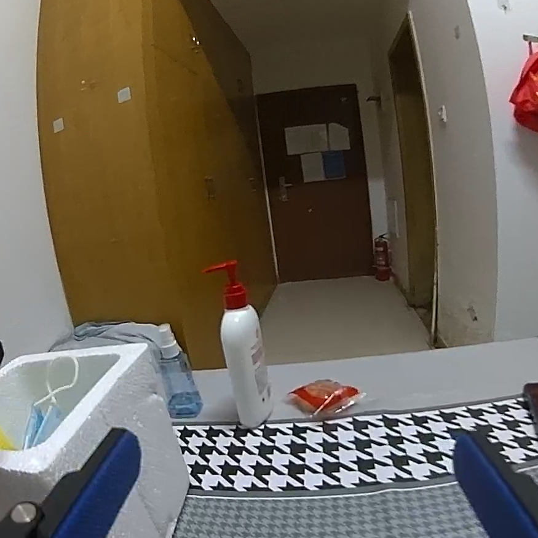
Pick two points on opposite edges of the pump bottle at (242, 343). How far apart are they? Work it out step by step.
Actual span ≈ 4.9 cm
Endpoints: (222, 348), (263, 339)
Span in pixels = √((263 - 222)² + (348 - 339)²) = 42 px
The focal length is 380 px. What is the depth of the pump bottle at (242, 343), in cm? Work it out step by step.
Depth = focal length × actual span / span in pixels = 380 × 4.9 / 42 = 44.3 cm
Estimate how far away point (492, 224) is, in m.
1.220
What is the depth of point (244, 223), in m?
2.748
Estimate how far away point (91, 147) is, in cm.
128.4
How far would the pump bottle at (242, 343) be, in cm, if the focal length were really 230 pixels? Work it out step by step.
Depth = focal length × actual span / span in pixels = 230 × 4.9 / 42 = 26.8 cm
